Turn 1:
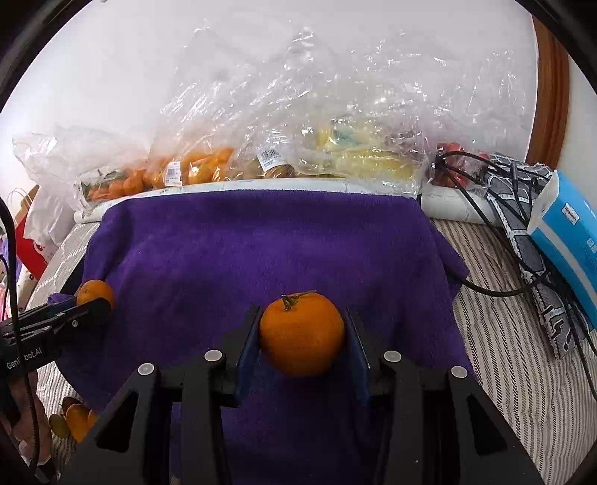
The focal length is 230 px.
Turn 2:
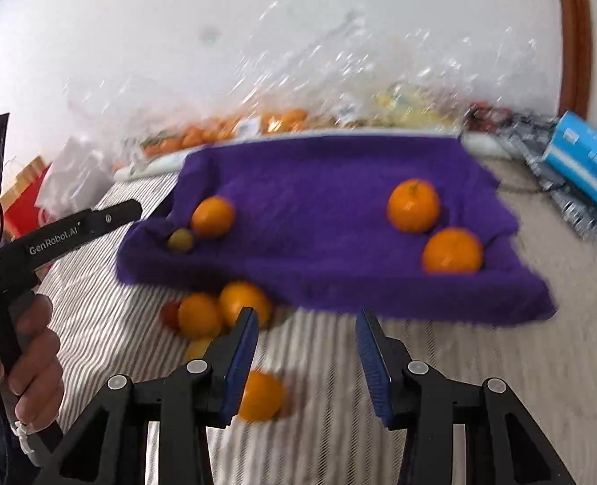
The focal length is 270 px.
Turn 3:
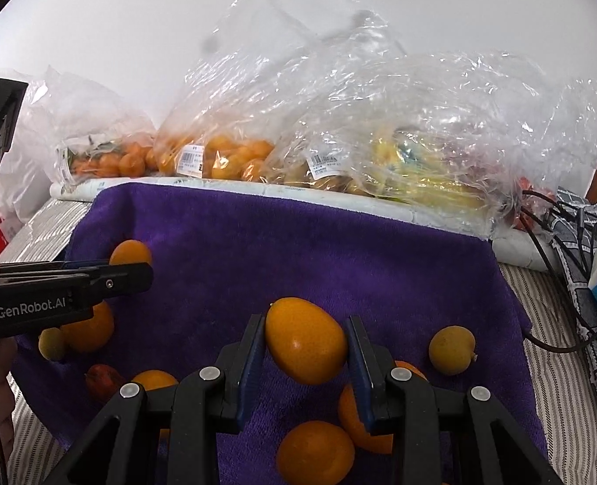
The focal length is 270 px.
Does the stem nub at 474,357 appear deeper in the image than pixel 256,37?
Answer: No
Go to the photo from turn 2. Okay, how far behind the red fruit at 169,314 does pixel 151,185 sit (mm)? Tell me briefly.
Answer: Roughly 220 mm.
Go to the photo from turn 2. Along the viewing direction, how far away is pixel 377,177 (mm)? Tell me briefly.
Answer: 282 mm or so.
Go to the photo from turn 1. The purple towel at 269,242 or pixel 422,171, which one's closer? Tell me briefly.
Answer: It looks like pixel 422,171 is nearer.
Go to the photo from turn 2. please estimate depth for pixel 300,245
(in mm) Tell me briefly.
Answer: Maybe 233 mm.
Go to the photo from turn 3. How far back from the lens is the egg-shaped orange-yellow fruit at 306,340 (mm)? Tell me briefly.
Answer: I'd say 98 mm.
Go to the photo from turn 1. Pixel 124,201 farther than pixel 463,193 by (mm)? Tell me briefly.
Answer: by 59 mm
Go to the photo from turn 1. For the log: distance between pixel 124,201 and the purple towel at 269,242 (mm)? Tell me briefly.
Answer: The distance is about 213 mm.
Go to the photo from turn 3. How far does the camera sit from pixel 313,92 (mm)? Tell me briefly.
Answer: Roughly 260 mm from the viewpoint.
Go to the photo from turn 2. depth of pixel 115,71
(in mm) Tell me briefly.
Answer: I'd say 416 mm.
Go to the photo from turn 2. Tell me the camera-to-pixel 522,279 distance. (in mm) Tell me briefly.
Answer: Its depth is about 127 mm.
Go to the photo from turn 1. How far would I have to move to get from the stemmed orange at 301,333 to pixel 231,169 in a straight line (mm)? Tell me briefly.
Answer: It's about 226 mm.
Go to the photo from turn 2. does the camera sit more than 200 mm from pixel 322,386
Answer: No
